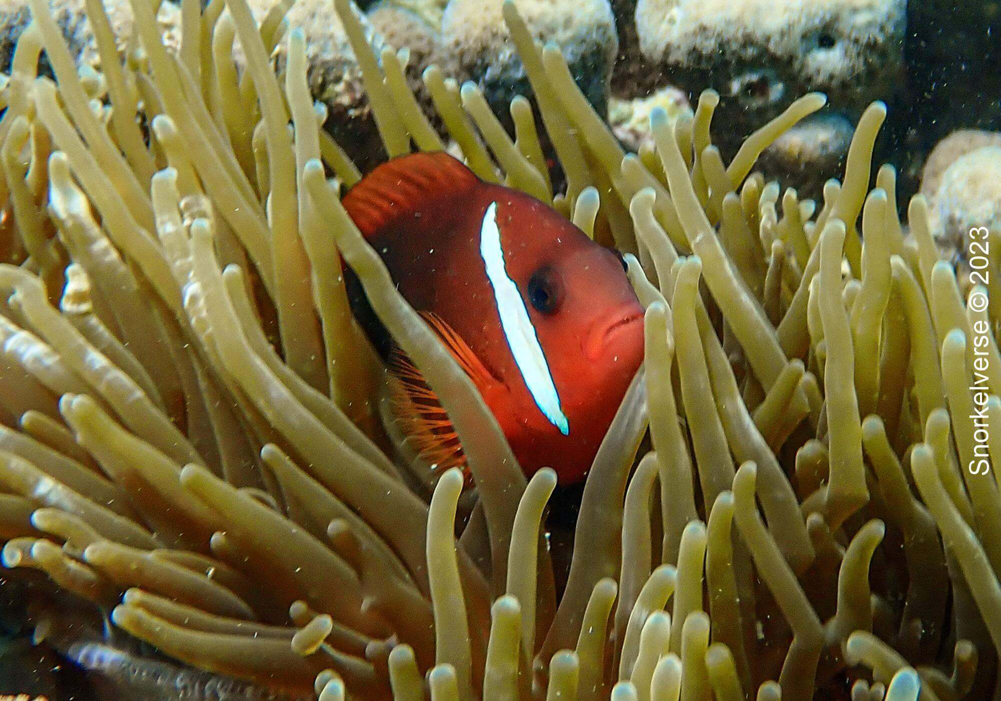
the tomato anemonefish width (real) = 4.3 centimeters
distance from camera to the tomato anemonefish = 21.1 centimeters
